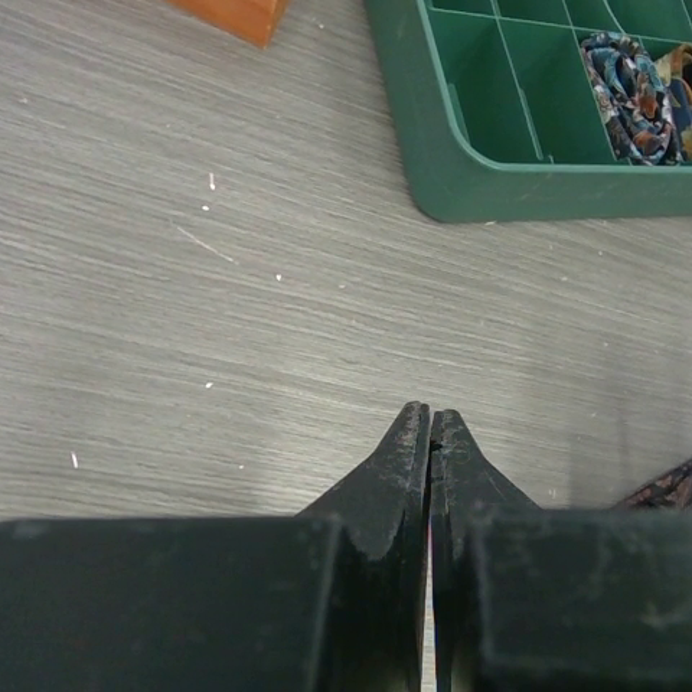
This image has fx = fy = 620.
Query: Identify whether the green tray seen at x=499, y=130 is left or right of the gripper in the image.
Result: The green tray? right.
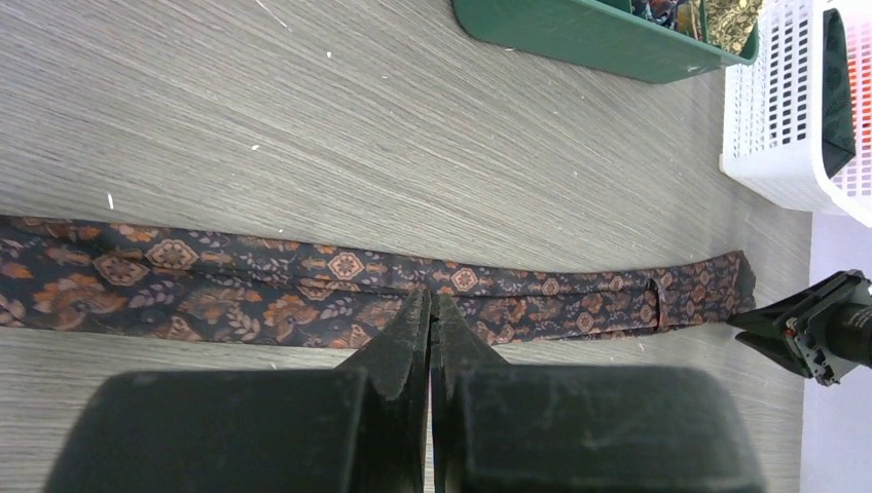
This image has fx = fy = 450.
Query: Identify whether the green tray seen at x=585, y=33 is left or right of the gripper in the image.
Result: The green tray? right.
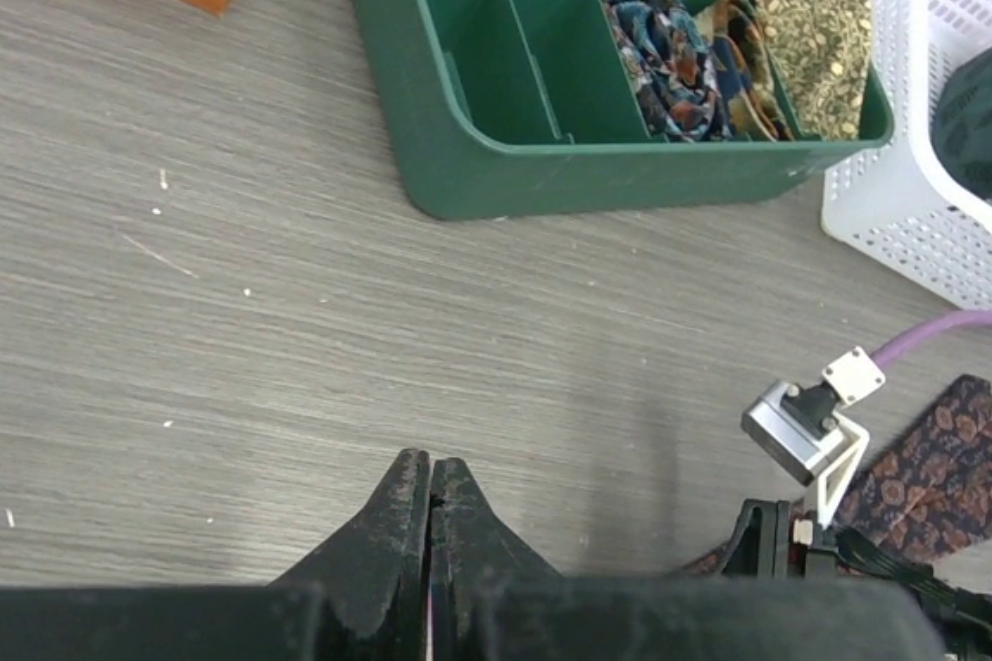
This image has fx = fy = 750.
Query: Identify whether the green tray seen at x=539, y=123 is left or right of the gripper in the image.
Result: The green tray? right.
